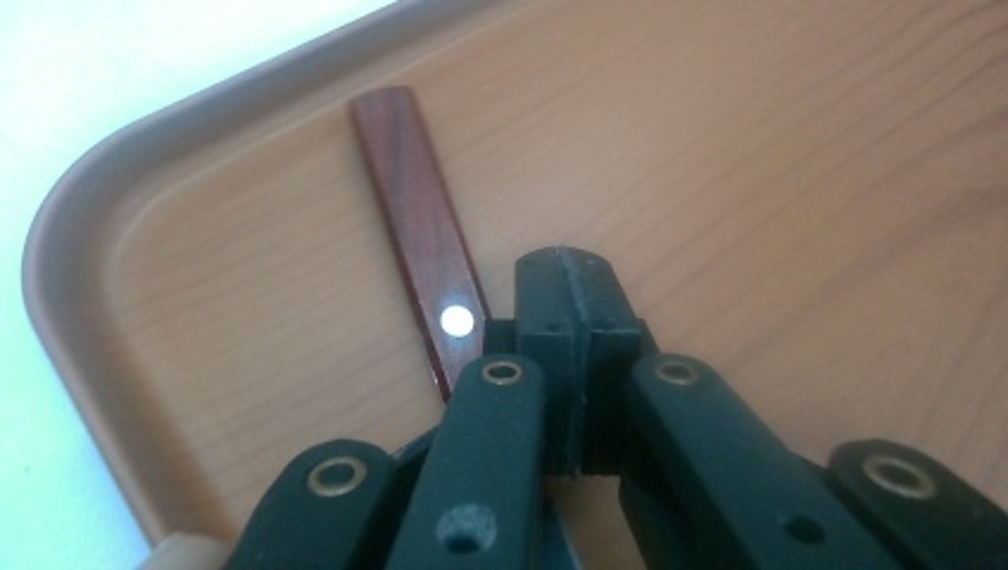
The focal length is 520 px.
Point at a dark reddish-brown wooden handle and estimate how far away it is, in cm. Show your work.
Location: (407, 179)
Edges: (395, 248), (459, 228)
Size in the image = sqrt((459 - 395)^2 + (248 - 228)^2) = 67 px
Actual size: about 1.4 cm
Depth = focal length * actual size / size in the image = 520 * 1.4 / 67 = 10.9 cm
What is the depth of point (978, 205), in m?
0.145
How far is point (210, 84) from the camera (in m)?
0.135
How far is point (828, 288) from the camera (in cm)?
13.0
